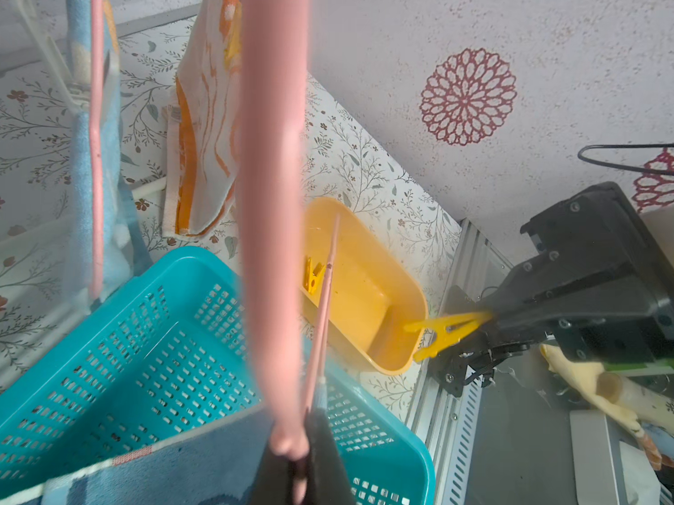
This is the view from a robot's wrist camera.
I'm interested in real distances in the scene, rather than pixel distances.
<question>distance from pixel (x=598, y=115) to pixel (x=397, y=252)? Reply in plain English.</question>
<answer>Roughly 40.6 cm.</answer>
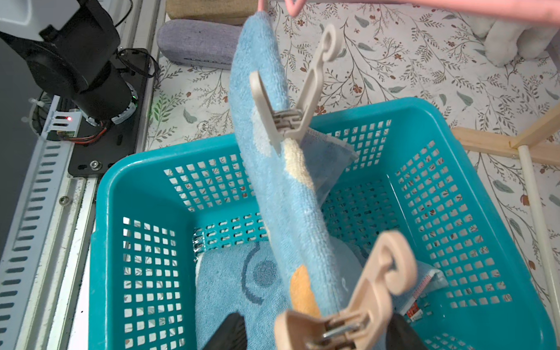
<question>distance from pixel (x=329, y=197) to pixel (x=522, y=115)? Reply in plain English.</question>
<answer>Roughly 36.1 cm.</answer>
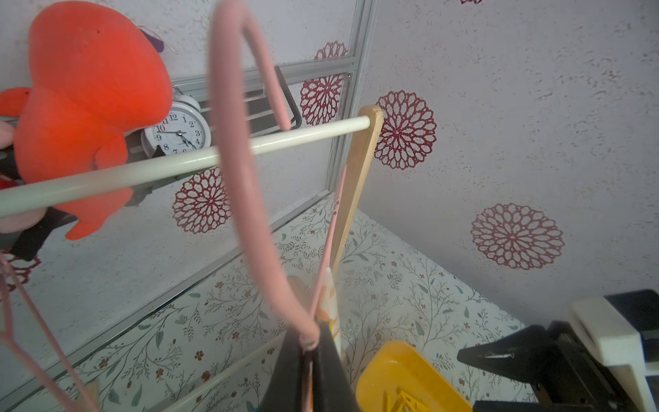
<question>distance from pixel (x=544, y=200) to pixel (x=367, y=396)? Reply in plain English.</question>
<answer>Roughly 53.3 cm.</answer>
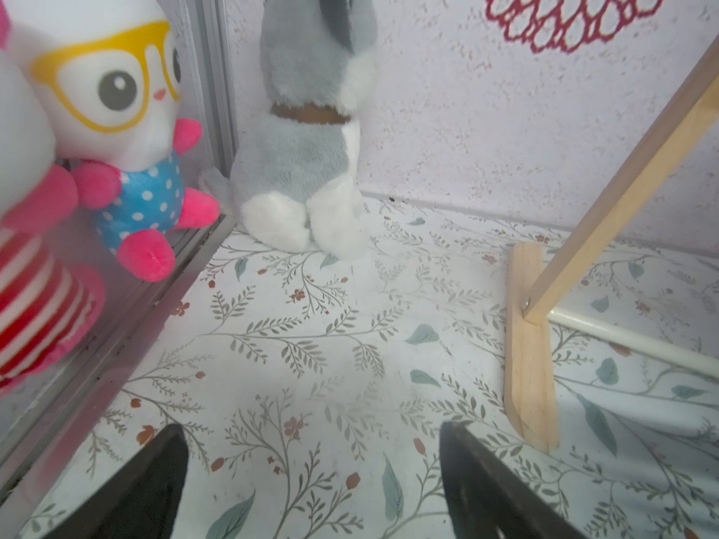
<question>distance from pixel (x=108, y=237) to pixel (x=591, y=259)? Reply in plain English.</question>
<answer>Roughly 37.0 cm.</answer>
